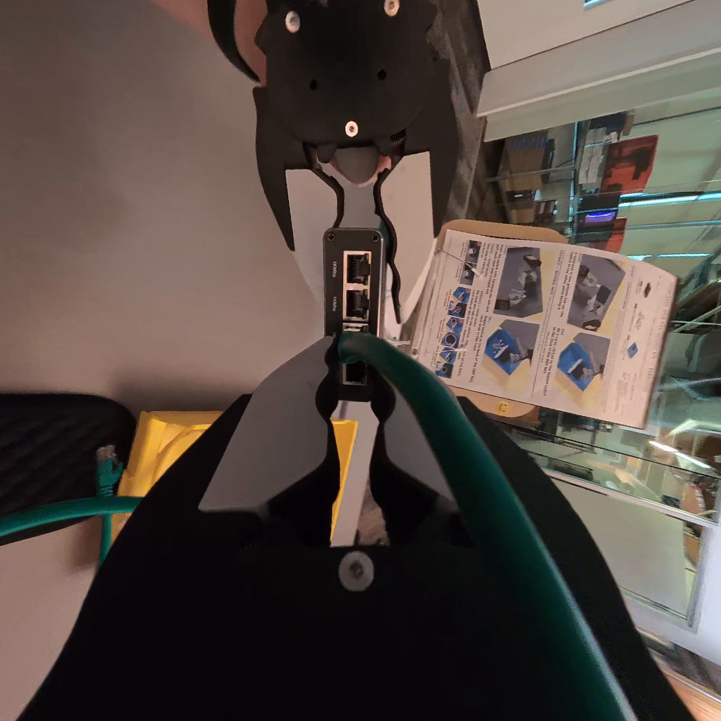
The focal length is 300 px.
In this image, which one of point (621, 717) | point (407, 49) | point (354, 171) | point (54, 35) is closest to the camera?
point (621, 717)

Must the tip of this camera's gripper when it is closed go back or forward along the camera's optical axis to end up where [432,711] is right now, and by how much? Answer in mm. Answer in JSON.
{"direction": "back", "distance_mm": 108}

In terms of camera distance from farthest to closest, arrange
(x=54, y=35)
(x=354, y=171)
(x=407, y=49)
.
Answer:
(x=54, y=35), (x=354, y=171), (x=407, y=49)

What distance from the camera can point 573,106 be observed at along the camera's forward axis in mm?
2699

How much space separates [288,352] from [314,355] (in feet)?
1.29

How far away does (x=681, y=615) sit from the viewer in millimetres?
2824

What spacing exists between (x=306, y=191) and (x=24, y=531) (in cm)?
36.8

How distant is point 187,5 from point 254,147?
21.0cm

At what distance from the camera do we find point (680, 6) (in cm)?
213.1

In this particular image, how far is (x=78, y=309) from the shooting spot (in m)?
0.28

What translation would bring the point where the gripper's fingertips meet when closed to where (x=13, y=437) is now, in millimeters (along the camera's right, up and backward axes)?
(-281, -69, -101)

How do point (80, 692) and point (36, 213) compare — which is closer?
point (80, 692)

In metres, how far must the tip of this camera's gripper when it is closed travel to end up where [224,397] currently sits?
0.33

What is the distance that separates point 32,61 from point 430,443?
0.40m

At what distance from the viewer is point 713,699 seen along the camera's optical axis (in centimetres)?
180.3

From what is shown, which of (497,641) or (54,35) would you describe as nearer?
(497,641)

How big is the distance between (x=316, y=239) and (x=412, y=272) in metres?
0.06

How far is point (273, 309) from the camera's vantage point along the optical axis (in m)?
0.46

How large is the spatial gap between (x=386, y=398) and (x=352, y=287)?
0.217 feet

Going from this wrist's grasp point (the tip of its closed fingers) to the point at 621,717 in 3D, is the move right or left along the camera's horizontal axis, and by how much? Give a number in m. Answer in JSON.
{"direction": "right", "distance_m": 0.033}

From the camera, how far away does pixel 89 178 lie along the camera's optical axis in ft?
0.89

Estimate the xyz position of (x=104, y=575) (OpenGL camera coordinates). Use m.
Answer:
(-0.045, -0.038, -0.053)

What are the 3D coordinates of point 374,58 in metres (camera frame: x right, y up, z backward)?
(0.006, 0.129, -0.129)

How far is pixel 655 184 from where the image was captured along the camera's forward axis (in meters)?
3.92

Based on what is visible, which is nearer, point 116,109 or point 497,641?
point 497,641

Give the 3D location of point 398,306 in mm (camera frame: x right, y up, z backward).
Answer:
(24, 33, -187)

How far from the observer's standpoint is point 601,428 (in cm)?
495.1
